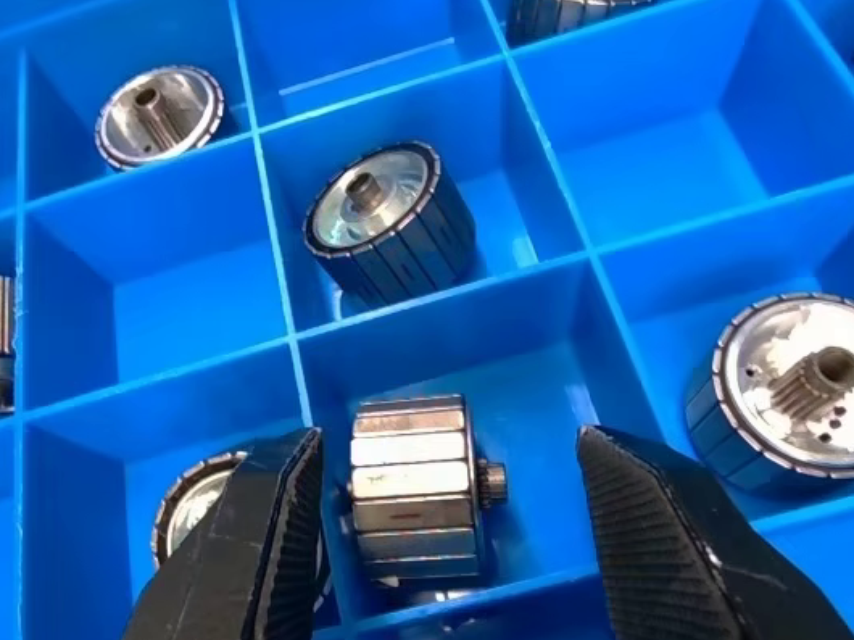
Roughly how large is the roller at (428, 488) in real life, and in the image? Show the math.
Real size: about 3.3 cm
Opposite edges: (428, 397), (428, 585)
Size in the image = 585 - 397 = 188 px
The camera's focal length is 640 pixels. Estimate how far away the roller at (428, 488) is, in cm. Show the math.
Distance = focal length * real size / size in the image = 640 * 3.3 / 188 = 11.2 cm
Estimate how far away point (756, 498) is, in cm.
11.8
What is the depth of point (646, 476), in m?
0.080
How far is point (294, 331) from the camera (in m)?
0.117
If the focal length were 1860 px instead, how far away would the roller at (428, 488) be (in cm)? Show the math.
Distance = focal length * real size / size in the image = 1860 * 3.3 / 188 = 32.6 cm
